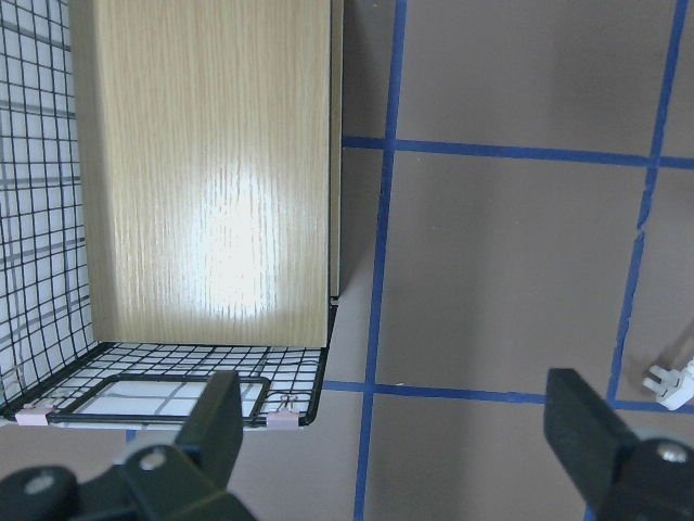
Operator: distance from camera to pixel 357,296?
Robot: 478 mm
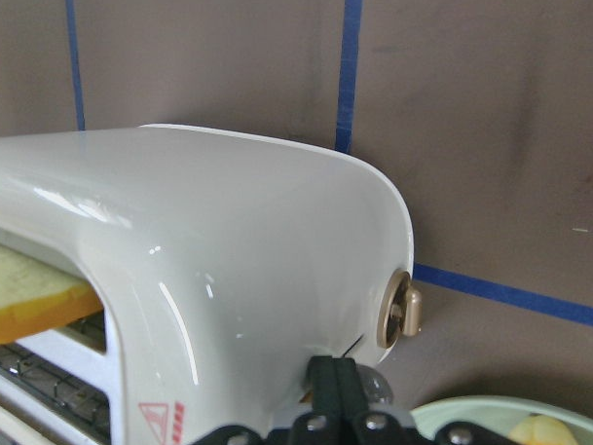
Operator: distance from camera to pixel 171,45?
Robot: 310 mm
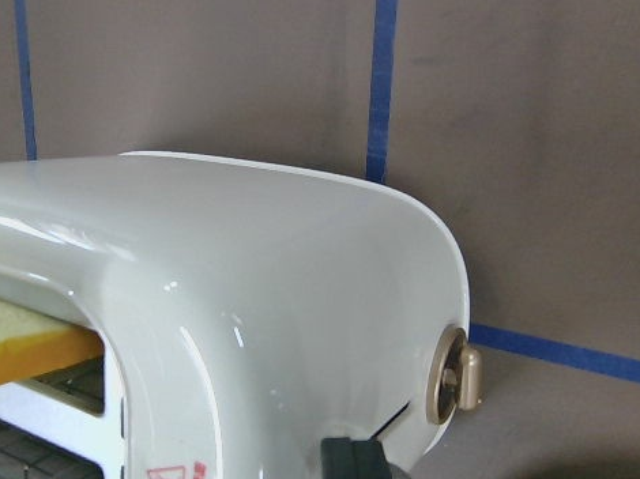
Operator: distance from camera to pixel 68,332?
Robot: 186 mm
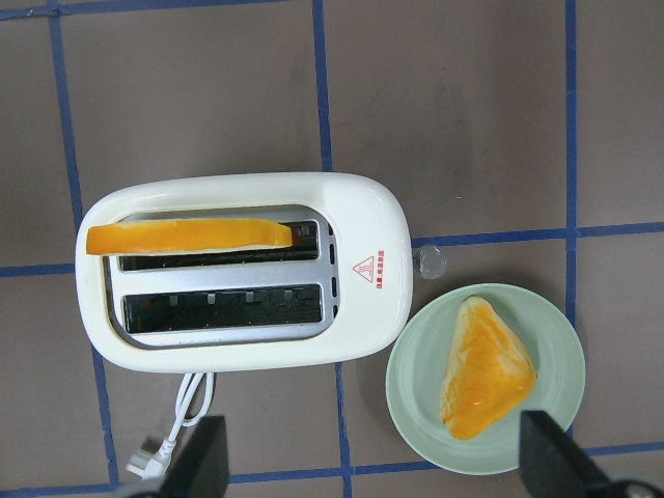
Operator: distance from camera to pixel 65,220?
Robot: 469 mm
